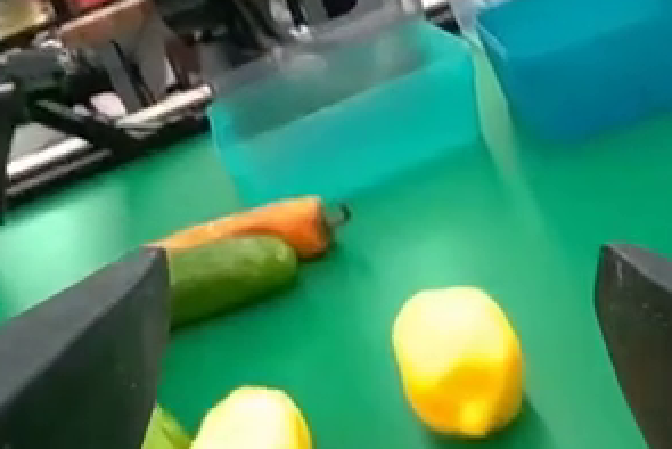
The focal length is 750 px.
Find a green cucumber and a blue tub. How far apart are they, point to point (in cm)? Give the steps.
Green cucumber: at (235, 272), depth: about 44.6 cm
Blue tub: at (670, 28), depth: about 47.3 cm
Gap across the image: about 31.3 cm
Depth gap = 47.3 - 44.6 = 2.7 cm
Straight-line distance = sqrt(gap across the image^2 + depth gap^2) = sqrt(31.3^2 + 2.7^2) = 31.4 cm
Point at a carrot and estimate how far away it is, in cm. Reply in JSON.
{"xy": [294, 219], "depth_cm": 47.2}
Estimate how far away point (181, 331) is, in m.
0.483
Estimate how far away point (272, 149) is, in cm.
53.7
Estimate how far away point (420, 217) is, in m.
0.509
